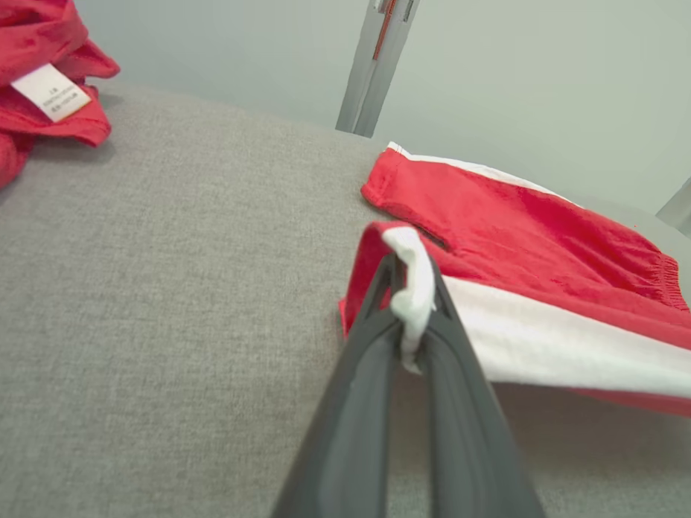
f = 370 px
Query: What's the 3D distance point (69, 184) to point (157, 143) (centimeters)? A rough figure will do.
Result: 7 centimeters
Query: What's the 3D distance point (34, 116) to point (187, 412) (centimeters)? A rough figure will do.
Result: 21 centimeters
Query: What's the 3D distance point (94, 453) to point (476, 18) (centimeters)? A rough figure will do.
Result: 75 centimeters
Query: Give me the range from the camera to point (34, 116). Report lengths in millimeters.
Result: 233 millimeters
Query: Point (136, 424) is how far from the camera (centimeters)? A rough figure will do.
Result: 15 centimeters
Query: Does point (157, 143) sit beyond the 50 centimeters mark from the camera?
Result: no
